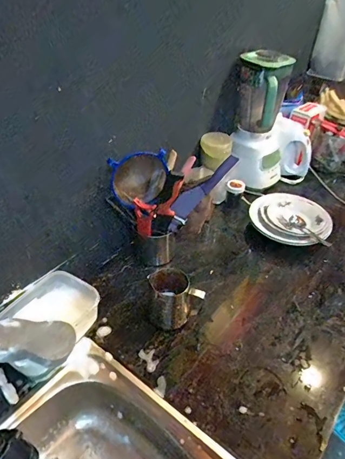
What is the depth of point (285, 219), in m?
0.983
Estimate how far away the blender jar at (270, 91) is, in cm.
101.5
